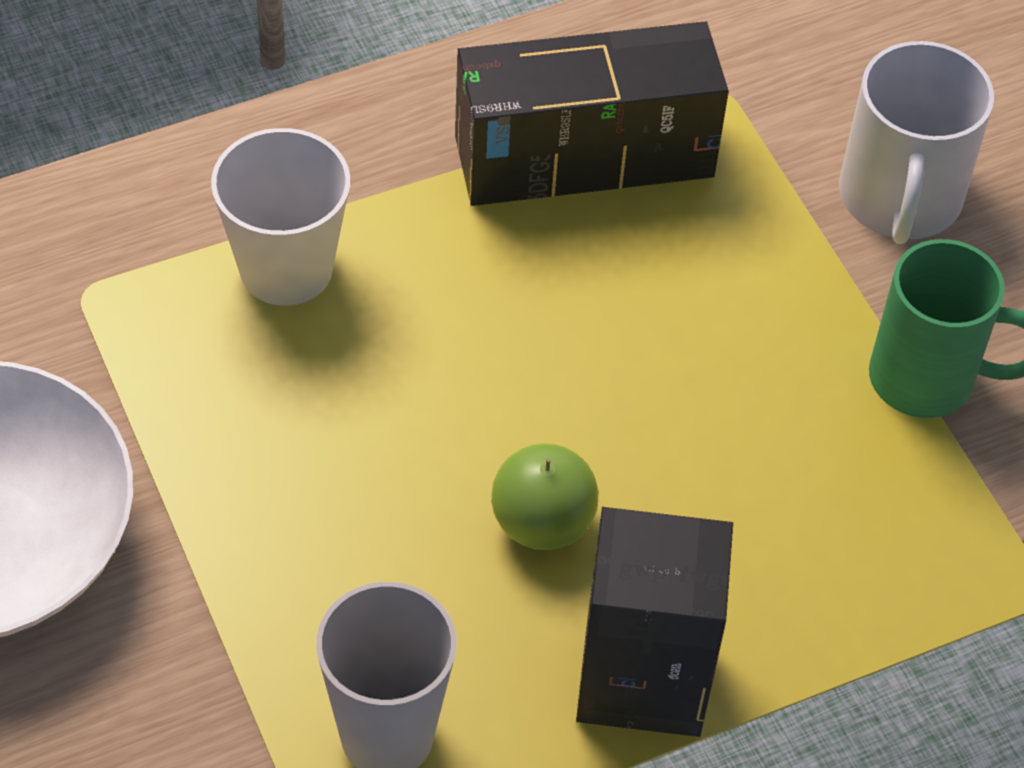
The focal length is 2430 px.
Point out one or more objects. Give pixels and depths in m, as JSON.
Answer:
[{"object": "cup", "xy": [282, 199], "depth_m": 1.574}, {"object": "mug", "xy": [907, 165], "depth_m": 1.562}]

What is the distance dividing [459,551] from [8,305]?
34.2 centimetres

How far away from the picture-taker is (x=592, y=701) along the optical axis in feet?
4.519

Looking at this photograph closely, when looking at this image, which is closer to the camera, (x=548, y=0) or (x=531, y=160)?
(x=531, y=160)

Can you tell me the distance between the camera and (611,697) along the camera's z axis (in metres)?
1.371

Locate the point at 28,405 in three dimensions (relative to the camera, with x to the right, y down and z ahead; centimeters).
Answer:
(-29.5, 1.3, 148.1)

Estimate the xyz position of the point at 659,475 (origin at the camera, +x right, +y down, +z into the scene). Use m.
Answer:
(0.091, 0.057, 1.501)

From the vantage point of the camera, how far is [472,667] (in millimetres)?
1419

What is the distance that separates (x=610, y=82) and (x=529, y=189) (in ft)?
0.312

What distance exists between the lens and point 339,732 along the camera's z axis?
135.7cm

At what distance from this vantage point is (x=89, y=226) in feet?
5.248

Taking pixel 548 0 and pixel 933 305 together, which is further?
pixel 548 0

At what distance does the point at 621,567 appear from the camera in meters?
1.304

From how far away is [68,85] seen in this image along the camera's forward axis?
2.660 m

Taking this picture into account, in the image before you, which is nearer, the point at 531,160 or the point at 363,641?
the point at 363,641

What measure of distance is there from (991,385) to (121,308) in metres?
0.559

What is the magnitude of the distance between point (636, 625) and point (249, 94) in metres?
1.476

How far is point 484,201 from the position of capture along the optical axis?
5.302 feet
